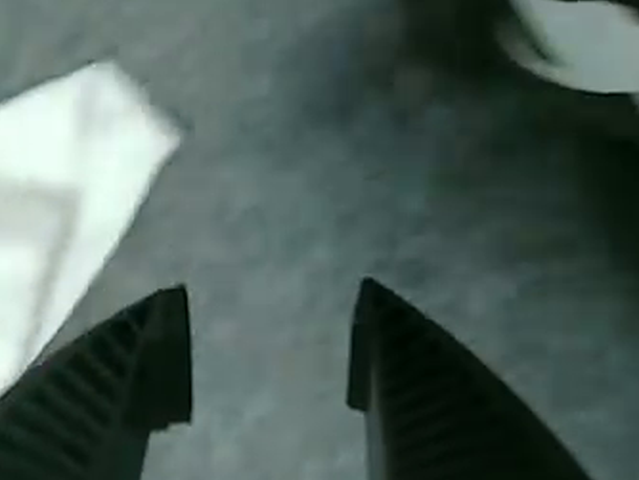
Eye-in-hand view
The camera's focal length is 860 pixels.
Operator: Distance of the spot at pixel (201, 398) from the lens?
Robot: Close to 21.7 cm.
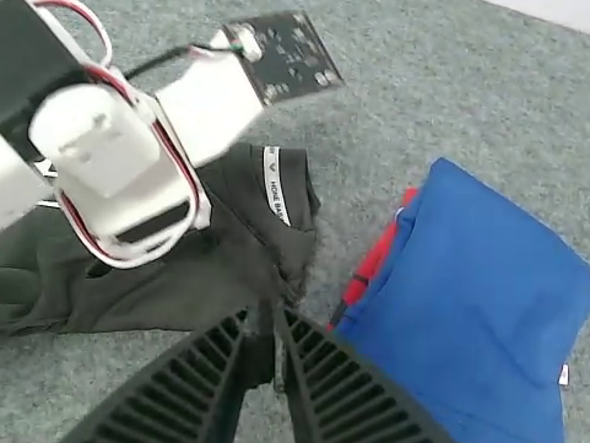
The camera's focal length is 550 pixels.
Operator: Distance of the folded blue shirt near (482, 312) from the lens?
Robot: Close to 33.9 cm.
